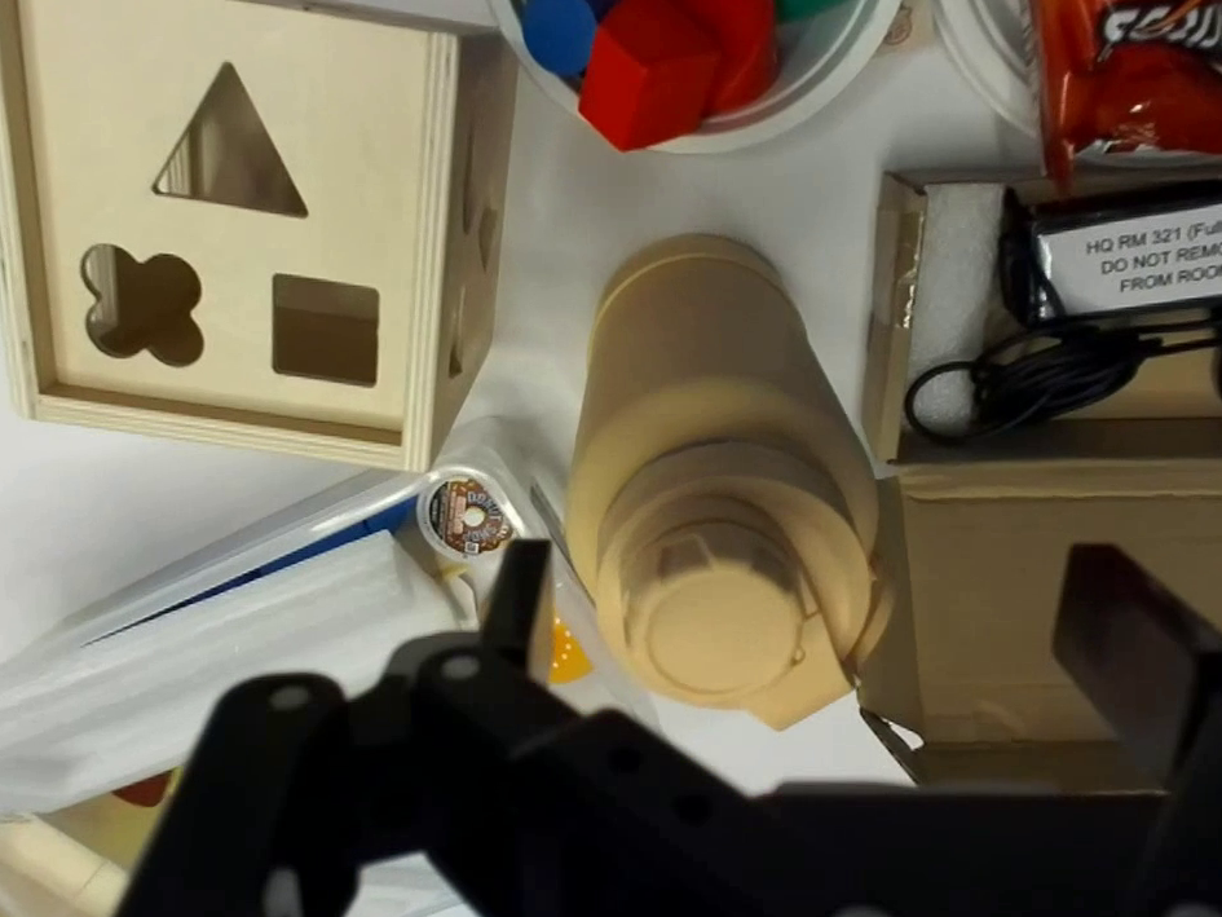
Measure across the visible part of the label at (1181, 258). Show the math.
Actual size ~ 4.2 cm
Edge pixels: (1173, 211), (1191, 306)
Size in the image = sqrt((1191 - 1173)**2 + (306 - 211)**2) = 97 px
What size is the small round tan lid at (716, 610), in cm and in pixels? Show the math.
Actual size ~ 4.0 cm
Edge pixels: (625, 610), (804, 610)
Size in the image = 804 - 625 = 179 px
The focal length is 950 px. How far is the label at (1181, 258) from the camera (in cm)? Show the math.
Distance = focal length * actual size / size in the image = 950 * 4.2 / 97 = 41.1 cm
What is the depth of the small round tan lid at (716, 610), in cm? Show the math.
Distance = focal length * actual size / size in the image = 950 * 4.0 / 179 = 21.2 cm
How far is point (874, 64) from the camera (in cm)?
39.8
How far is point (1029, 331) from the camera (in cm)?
41.9
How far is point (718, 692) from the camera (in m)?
0.221
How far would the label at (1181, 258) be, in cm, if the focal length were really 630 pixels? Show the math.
Distance = focal length * actual size / size in the image = 630 * 4.2 / 97 = 27.3 cm
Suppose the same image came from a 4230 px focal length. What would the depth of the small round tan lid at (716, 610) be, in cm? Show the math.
Distance = focal length * actual size / size in the image = 4230 * 4.0 / 179 = 94.5 cm
